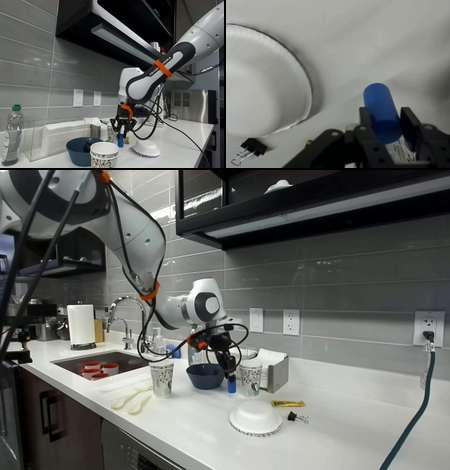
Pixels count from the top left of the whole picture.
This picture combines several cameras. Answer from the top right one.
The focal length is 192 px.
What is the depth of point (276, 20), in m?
0.196
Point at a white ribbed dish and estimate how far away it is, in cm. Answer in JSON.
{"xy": [242, 81], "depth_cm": 18.8}
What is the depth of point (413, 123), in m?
0.137
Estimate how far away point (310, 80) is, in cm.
23.2
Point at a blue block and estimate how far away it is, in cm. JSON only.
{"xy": [381, 109], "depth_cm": 16.7}
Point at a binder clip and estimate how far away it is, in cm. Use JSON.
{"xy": [254, 147], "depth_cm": 29.5}
